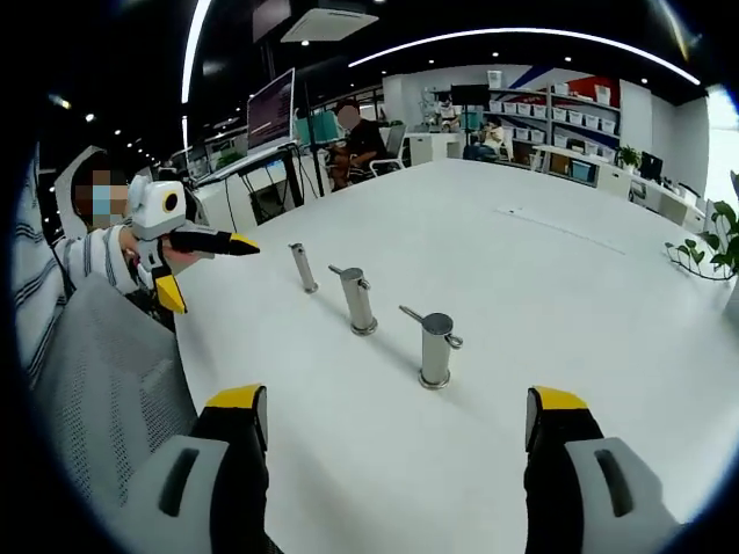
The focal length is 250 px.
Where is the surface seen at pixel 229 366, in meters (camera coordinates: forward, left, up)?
(0.214, 0.147, -0.092)

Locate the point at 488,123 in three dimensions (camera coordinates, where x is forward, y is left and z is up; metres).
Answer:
(3.543, -2.170, 2.897)

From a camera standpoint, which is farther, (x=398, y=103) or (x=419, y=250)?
(x=398, y=103)

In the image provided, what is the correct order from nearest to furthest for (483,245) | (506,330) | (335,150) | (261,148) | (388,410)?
(388,410), (506,330), (483,245), (261,148), (335,150)

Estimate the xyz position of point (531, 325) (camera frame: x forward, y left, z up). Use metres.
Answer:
(0.200, -0.158, -0.047)

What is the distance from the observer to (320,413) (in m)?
0.166

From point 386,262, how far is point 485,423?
23.5cm

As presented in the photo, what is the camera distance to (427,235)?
38.1cm

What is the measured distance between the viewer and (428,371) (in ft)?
0.539

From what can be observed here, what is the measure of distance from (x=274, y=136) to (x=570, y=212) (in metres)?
0.834

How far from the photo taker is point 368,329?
0.229 meters

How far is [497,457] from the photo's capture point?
0.114m

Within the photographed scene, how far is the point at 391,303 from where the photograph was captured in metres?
0.261

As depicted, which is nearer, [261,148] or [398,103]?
[261,148]

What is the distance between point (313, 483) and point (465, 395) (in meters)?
0.129

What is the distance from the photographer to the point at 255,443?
0.232 feet

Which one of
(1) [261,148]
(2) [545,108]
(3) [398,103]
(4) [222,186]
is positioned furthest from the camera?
(3) [398,103]

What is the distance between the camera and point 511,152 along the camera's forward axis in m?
3.445

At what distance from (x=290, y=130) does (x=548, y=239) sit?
2.197ft

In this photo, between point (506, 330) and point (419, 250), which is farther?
point (419, 250)

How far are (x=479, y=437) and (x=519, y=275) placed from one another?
0.209 m

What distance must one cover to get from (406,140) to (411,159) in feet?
0.967

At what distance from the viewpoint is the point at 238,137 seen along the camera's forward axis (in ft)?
14.270
